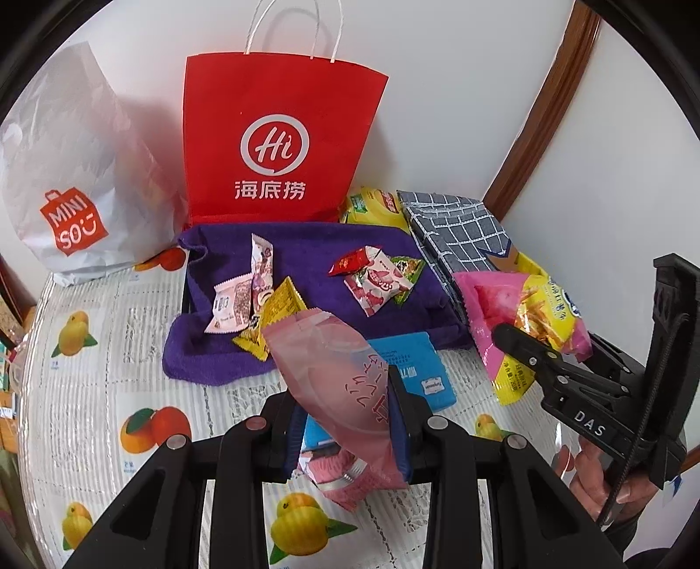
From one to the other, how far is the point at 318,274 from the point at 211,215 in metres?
0.17

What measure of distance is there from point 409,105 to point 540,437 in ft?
1.92

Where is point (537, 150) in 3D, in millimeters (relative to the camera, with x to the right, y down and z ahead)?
(469, -374, 448)

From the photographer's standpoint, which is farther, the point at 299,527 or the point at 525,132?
the point at 525,132

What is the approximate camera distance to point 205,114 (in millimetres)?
210

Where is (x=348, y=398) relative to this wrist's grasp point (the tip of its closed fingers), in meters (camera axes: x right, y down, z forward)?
(0.002, 0.001, -0.032)

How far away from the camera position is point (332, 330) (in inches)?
4.39

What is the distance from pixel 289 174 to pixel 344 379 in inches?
11.71

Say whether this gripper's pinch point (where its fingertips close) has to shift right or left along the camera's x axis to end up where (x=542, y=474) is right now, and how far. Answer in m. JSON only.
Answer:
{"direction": "right", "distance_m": 0.051}

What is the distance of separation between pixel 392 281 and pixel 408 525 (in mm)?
296

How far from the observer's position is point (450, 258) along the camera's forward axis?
0.39 meters

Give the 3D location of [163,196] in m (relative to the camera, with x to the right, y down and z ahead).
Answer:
(-0.245, -0.145, 0.279)

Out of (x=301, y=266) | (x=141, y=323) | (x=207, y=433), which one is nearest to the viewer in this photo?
(x=207, y=433)

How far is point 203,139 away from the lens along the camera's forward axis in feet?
0.77

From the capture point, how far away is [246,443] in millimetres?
64

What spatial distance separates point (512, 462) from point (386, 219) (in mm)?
439

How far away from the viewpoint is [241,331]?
0.884 ft

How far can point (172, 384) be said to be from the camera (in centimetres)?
22.6

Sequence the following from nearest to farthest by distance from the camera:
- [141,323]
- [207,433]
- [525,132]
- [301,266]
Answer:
[207,433] → [141,323] → [301,266] → [525,132]

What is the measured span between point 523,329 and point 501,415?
0.722 ft

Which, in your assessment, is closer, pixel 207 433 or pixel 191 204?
pixel 207 433

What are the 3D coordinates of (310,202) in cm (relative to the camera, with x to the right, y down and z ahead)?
(-4.9, -14.3, 35.8)

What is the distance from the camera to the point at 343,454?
0.17m

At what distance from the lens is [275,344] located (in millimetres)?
101

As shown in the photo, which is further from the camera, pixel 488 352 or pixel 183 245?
pixel 183 245

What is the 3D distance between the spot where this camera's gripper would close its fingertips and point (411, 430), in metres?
0.06

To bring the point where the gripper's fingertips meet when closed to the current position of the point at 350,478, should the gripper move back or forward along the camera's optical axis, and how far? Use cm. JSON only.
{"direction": "forward", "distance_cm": 3.4}
